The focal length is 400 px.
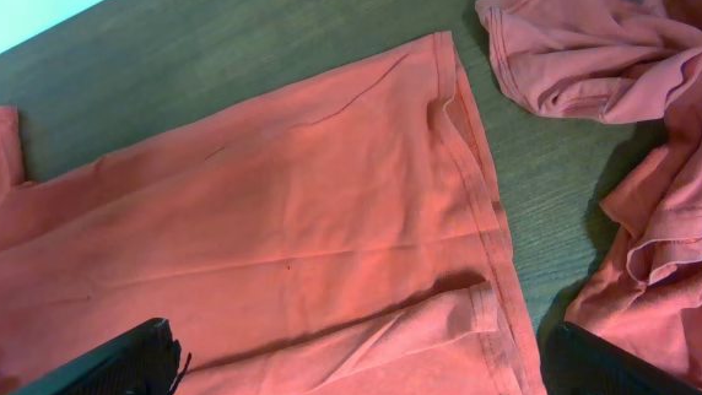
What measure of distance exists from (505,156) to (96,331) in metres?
0.358

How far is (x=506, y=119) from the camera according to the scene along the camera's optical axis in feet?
0.992

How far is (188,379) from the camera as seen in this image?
0.307 m

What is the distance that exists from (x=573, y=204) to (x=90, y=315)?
393 millimetres

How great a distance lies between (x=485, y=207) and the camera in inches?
11.40

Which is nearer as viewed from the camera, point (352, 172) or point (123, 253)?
point (352, 172)

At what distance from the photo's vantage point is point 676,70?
24.4 cm

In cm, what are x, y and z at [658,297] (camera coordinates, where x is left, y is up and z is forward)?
(-19.2, -6.2, 24.2)

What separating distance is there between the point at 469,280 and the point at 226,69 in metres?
0.273

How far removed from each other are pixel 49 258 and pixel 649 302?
46.5cm

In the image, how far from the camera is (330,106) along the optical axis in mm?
330

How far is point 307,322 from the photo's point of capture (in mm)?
300

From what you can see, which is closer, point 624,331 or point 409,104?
point 624,331

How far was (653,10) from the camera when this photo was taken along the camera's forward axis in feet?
0.945

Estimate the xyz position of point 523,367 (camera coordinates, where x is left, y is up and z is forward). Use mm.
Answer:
(-117, -115, 267)

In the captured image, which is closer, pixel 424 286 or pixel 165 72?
pixel 424 286

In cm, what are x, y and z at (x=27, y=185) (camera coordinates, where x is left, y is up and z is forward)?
(29.8, 1.1, 37.0)

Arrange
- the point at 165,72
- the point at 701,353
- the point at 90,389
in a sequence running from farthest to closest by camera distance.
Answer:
the point at 165,72 > the point at 701,353 > the point at 90,389

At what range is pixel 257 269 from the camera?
0.316 meters

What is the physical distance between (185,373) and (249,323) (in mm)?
65

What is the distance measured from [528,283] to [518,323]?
2.8 centimetres

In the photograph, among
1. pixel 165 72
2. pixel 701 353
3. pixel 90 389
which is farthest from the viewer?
pixel 165 72

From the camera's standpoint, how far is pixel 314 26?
349 millimetres
